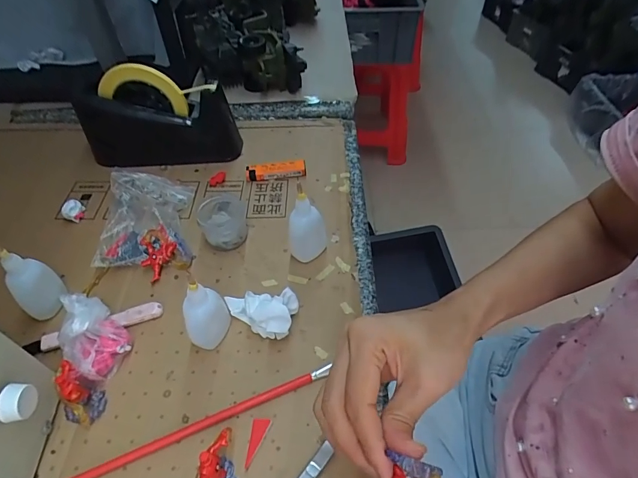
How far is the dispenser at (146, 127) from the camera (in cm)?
53.4
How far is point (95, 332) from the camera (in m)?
0.35
